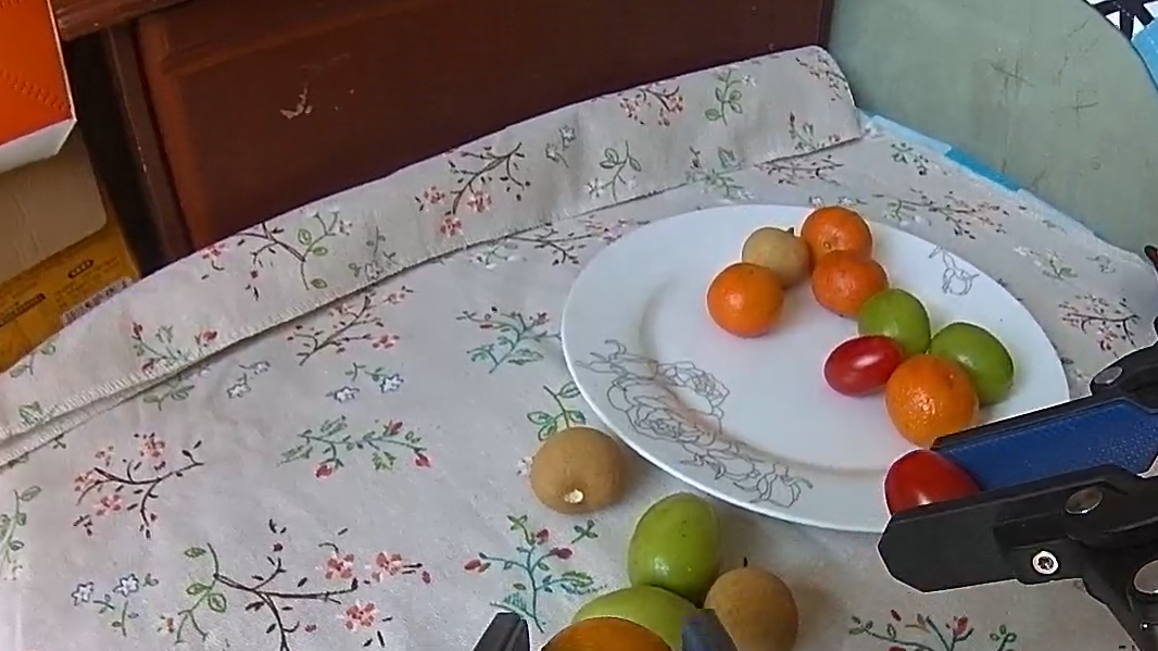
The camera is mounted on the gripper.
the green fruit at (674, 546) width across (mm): 25
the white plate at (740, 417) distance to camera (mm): 290
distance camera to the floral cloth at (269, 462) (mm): 276
